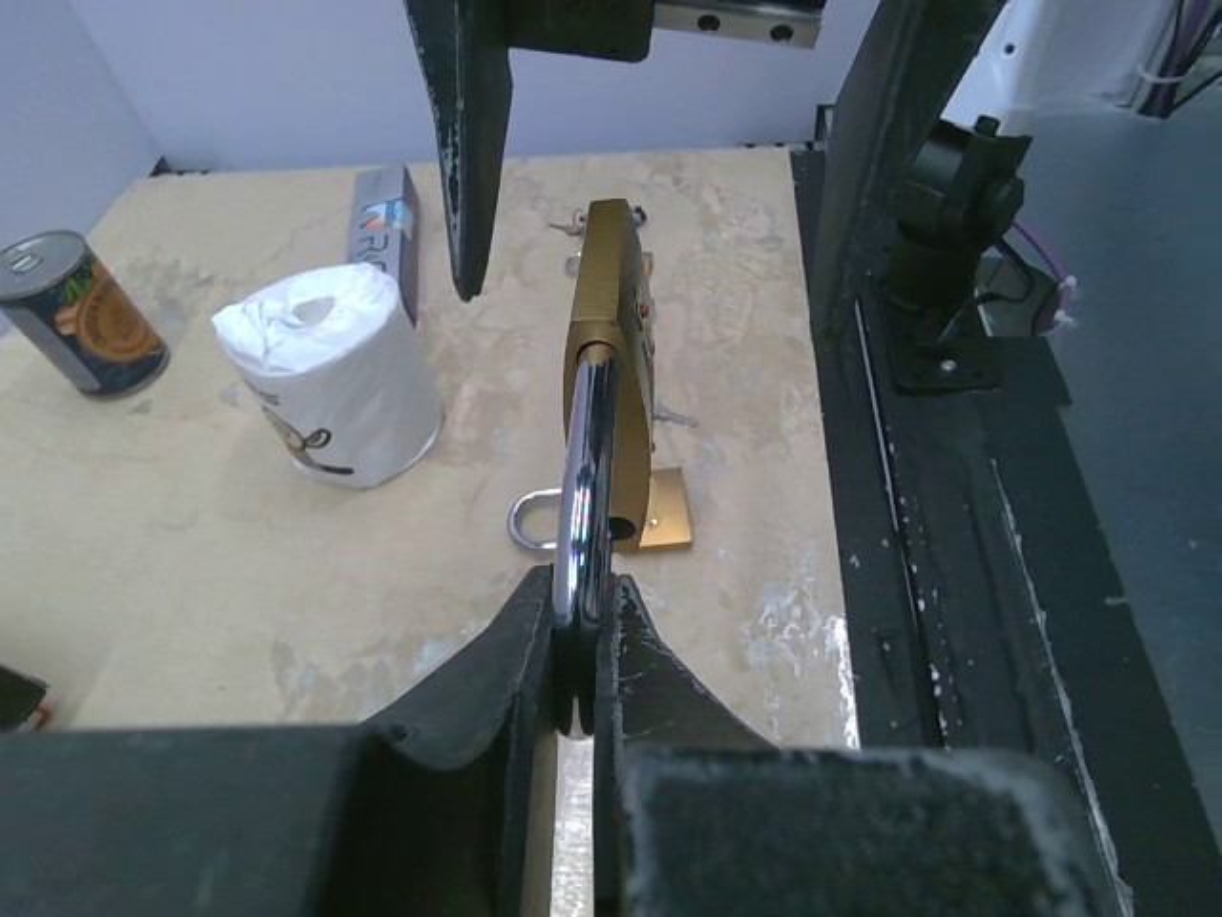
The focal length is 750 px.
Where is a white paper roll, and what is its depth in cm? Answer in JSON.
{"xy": [325, 344], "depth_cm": 43.4}
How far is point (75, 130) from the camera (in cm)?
73.1
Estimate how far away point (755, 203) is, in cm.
67.3
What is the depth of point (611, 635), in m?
0.106
